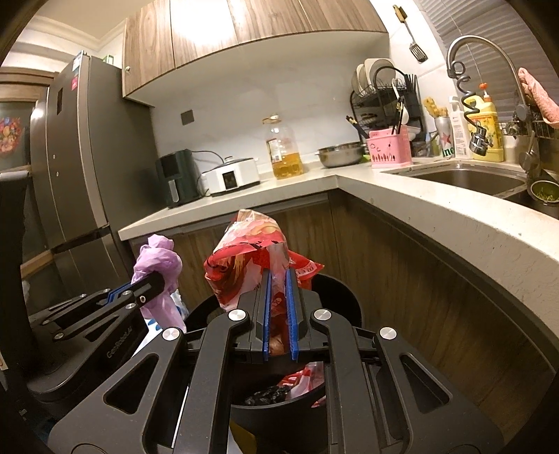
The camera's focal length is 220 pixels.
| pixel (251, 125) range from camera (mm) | 1202 |
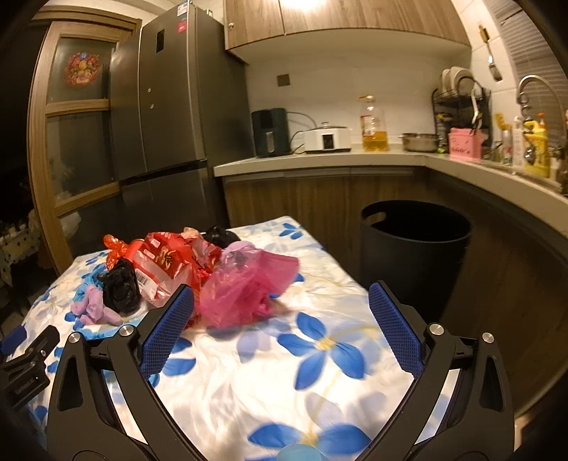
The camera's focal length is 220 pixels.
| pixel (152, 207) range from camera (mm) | 1056 |
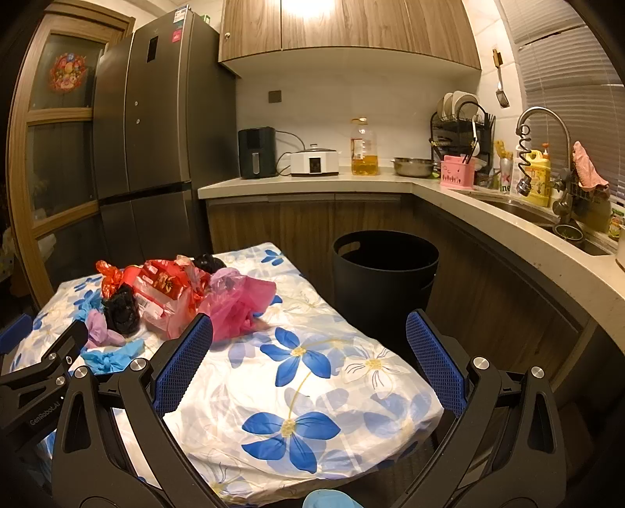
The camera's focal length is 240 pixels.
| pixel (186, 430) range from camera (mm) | 179 |
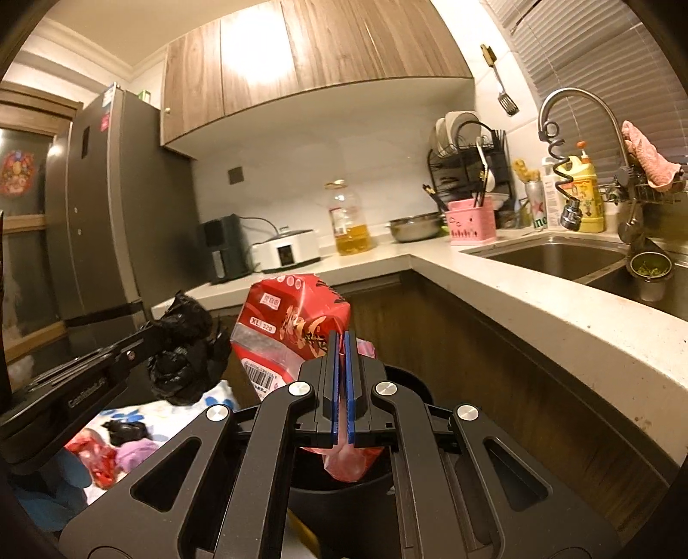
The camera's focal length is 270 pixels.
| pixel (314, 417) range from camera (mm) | 75 |
